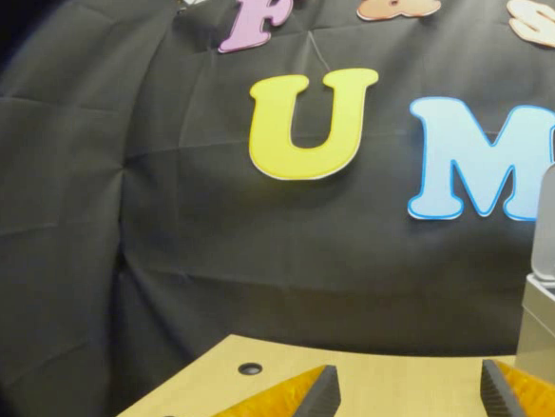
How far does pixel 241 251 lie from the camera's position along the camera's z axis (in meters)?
0.84

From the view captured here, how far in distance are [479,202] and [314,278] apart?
1.529ft

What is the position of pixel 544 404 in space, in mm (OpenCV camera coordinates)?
(88, 84, 56)

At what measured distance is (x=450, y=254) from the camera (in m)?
0.61

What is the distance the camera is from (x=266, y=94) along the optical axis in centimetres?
83.0

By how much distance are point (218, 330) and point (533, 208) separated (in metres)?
0.99

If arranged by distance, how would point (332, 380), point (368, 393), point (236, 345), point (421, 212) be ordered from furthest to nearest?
point (236, 345)
point (421, 212)
point (368, 393)
point (332, 380)

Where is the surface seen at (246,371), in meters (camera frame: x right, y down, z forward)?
(-0.114, 0.435, 0.656)

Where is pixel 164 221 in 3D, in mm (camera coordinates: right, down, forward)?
(-381, 36, 965)

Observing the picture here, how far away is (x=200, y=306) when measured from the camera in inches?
35.92

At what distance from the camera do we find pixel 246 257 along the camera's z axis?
834 millimetres

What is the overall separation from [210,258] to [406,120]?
0.68m

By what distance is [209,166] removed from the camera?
0.89 m

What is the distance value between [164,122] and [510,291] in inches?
47.69

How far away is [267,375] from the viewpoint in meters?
0.63

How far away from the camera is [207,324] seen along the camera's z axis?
2.971 feet

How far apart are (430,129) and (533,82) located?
359mm

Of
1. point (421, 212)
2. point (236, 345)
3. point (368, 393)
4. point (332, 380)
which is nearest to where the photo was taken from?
point (332, 380)

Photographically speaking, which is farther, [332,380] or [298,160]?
[298,160]

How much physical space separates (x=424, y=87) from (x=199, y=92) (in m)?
0.70

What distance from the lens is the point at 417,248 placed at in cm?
64.8

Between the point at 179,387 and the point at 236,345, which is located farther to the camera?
the point at 236,345
